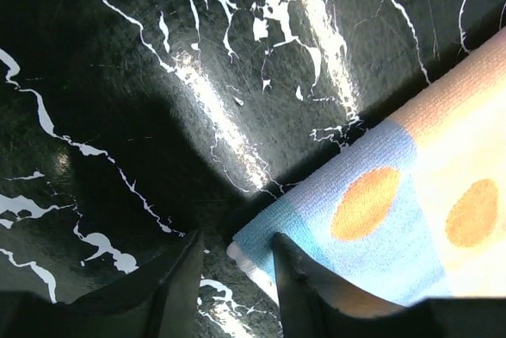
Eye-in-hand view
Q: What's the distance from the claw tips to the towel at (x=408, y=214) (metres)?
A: 0.099 metres
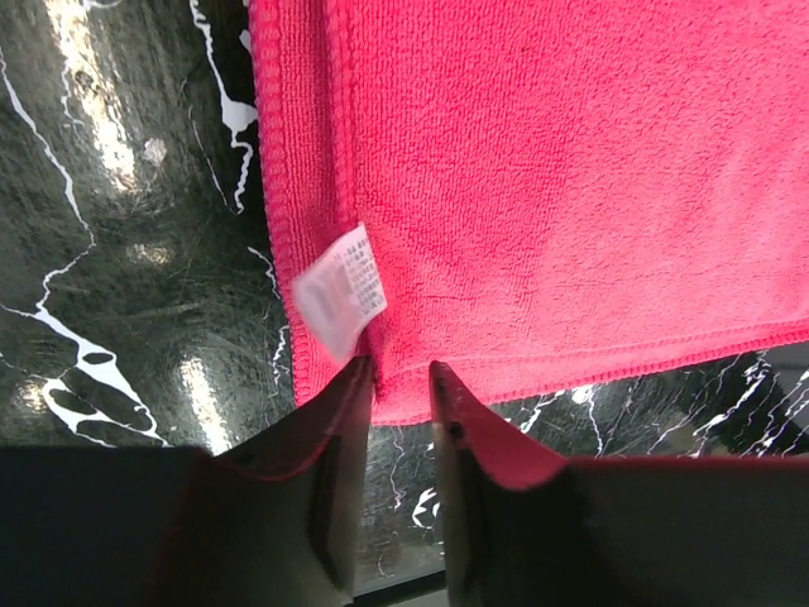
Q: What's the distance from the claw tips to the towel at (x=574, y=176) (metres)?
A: 0.077 metres
